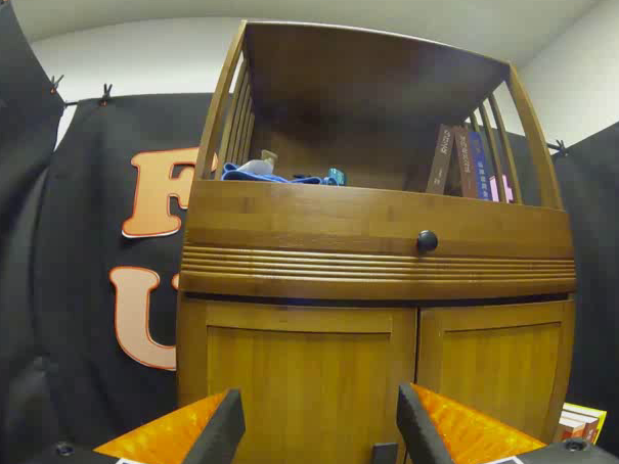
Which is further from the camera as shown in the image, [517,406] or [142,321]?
[142,321]

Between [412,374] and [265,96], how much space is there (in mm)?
778

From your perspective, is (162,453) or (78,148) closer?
(162,453)

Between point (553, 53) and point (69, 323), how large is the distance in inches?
125.43

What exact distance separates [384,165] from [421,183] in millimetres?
133

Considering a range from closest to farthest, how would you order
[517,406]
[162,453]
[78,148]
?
[162,453], [517,406], [78,148]

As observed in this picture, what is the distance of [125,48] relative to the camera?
1.474 metres

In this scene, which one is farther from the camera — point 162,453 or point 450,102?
point 450,102

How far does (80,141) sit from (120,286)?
23.87 inches

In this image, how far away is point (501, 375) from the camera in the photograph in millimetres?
338

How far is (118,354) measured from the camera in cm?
76.8

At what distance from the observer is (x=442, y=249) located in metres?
0.369

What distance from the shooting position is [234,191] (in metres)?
0.374

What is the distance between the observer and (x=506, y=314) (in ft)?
1.167

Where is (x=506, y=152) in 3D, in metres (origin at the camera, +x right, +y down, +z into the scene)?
(0.404, -0.189, 0.568)

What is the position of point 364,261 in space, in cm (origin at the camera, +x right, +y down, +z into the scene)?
(6.1, 3.7, 35.6)

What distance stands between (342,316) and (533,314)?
272 millimetres

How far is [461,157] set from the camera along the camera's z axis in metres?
0.640

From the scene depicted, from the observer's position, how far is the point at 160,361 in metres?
0.773

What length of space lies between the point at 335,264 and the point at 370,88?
23.44 inches

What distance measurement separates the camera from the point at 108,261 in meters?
0.813

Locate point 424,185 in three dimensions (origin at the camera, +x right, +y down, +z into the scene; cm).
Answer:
(27.3, -12.8, 74.1)

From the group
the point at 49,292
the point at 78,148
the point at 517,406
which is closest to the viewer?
the point at 517,406
